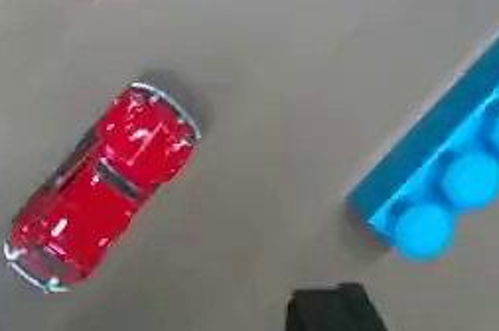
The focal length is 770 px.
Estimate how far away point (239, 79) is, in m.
0.385
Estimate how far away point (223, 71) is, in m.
0.384
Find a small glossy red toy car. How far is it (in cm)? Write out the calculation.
Pixel: (141, 140)
Endpoints: (24, 279), (174, 101)
Size in the image = sqrt((174 - 24)^2 + (279 - 101)^2) = 233 px
Real size: about 11.9 cm
Distance = focal length * real size / size in the image = 770 * 11.9 / 233 = 39.3 cm
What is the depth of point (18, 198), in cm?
39.2
